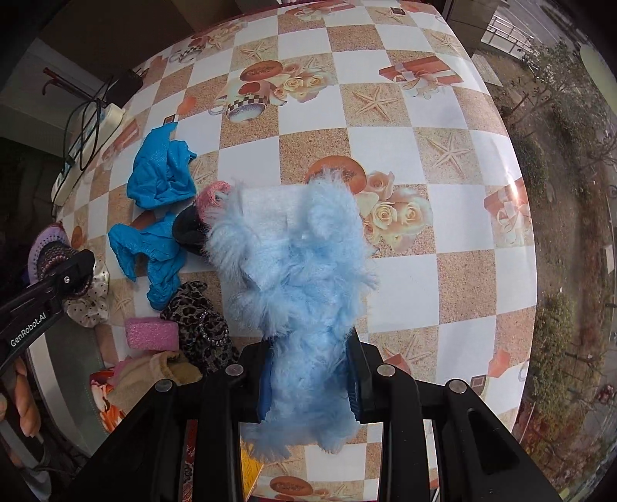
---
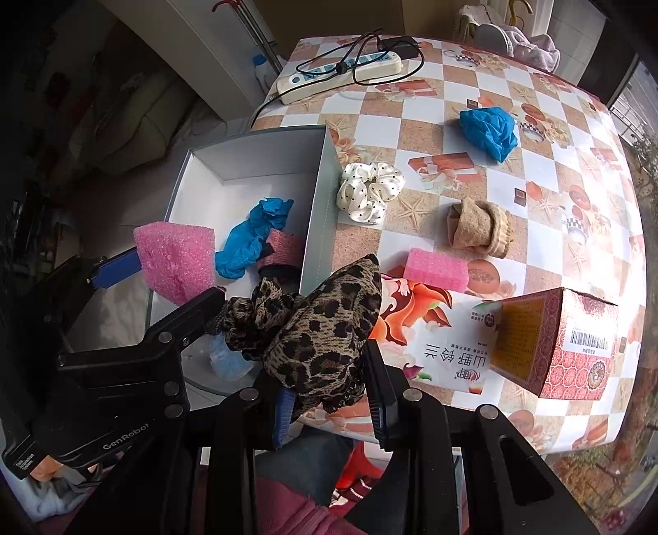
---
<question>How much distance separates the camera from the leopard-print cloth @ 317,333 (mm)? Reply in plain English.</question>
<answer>That's 84 millimeters.</answer>
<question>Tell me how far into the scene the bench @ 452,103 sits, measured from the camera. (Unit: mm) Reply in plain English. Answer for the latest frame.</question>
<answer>About 302 millimeters from the camera.</answer>
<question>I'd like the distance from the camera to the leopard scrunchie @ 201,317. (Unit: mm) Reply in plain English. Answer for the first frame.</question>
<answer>I'd say 187 millimeters.</answer>
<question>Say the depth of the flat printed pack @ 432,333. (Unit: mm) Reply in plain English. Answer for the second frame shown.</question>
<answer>214 millimeters from the camera.</answer>
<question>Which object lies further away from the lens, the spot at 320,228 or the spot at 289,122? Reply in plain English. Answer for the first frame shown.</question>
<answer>The farther one is the spot at 289,122.</answer>
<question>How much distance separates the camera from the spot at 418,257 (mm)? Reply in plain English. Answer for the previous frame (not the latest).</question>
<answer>Its depth is about 191 millimeters.</answer>
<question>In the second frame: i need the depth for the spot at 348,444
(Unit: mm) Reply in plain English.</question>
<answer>Approximately 444 millimeters.</answer>
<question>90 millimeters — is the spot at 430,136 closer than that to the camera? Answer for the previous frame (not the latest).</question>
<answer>nope</answer>
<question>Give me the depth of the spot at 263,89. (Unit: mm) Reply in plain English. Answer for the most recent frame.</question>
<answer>It's roughly 1008 millimeters from the lens.</answer>
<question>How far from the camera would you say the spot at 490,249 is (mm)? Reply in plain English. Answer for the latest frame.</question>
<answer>About 239 millimeters.</answer>
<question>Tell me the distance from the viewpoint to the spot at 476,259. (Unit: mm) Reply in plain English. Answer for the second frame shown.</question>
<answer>Roughly 273 millimeters.</answer>
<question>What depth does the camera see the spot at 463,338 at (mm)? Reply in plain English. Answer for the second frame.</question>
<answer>Roughly 207 millimeters from the viewpoint.</answer>
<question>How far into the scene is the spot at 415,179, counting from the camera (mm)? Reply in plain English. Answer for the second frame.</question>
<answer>I'd say 304 millimeters.</answer>
